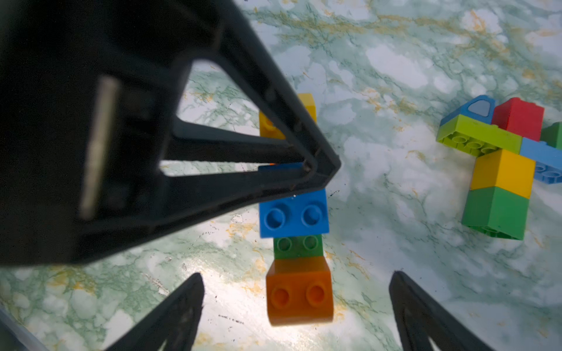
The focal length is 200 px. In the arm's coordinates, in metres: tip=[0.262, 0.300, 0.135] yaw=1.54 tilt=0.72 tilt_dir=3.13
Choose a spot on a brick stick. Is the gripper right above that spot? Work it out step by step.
Brick stick: pixel (294, 215)
Where the gripper would land: (293, 283)
Offset right in the picture ≈ 0.001 m
Offset up in the picture ≈ 0.029 m
Picture right, in the arm's axes = (cos(yaw), sin(yaw)) = (cos(1.54), sin(1.54)) = (0.031, 1.000)
Picture up, in the arm's axes = (-sin(yaw), cos(yaw)) = (-1.000, 0.031)
Move = offset right · picture right + offset up · picture up = 0.001 · (0.031, 1.000) + 0.029 · (-1.000, 0.031) = (-0.029, 0.002) m
Goal = tip + move = (0.262, 0.300) + (-0.029, 0.002) = (0.233, 0.302) m
Length of the move = √((-0.029)² + 0.002²) = 0.029 m
Lined up (within 0.02 m)? 0.029 ≥ 0.02, so no
